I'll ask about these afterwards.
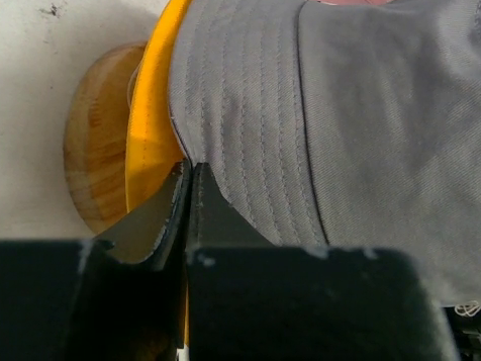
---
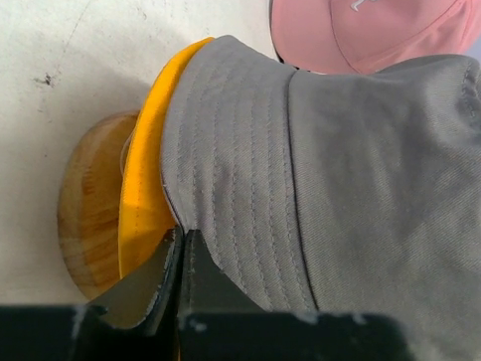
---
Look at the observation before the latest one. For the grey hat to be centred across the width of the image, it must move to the left.
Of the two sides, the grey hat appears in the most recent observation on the right.
